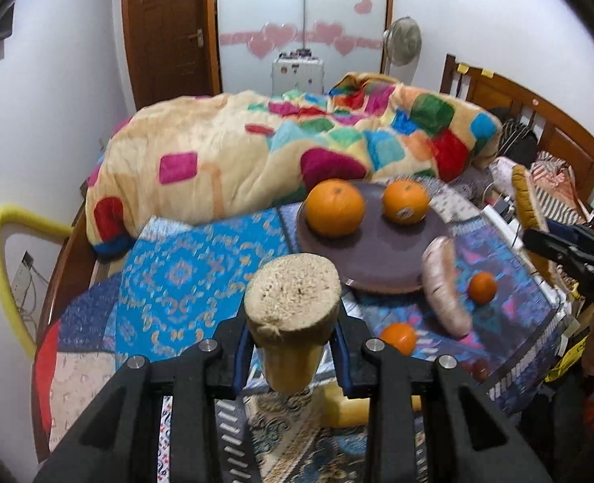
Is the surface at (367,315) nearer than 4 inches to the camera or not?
no

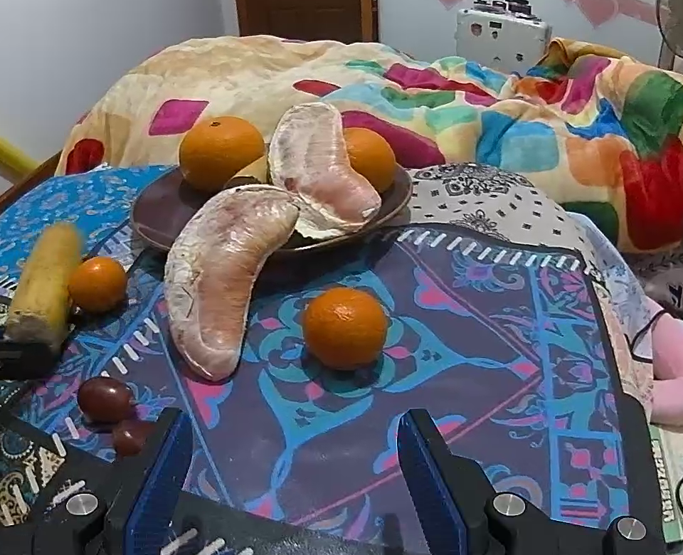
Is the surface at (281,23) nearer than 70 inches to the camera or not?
no

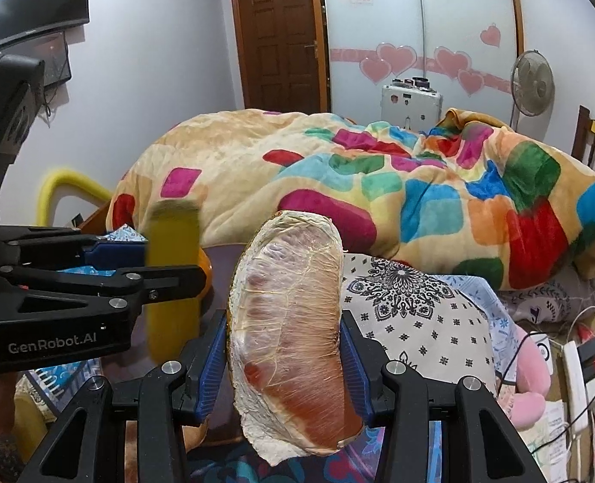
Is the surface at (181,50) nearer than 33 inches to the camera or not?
no

